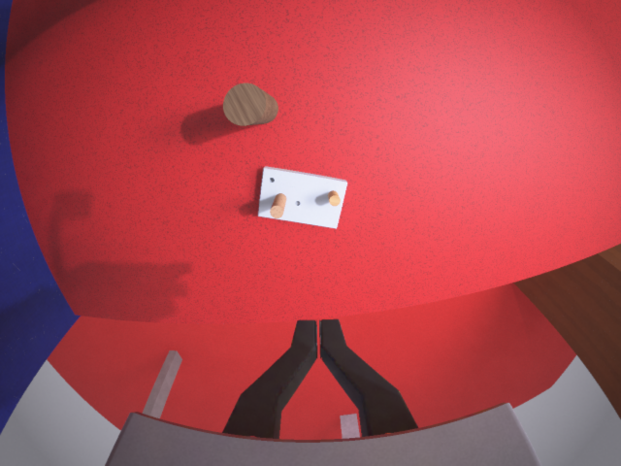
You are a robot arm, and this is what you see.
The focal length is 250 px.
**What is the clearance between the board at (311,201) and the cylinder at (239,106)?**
4 cm.

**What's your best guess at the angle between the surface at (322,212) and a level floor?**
0 deg.

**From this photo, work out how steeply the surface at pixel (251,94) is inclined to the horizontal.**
0 deg.

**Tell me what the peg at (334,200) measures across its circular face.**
1 cm.

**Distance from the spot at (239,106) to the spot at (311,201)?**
13 cm.

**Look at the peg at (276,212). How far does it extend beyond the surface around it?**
4 cm.

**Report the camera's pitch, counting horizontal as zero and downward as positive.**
65 deg.

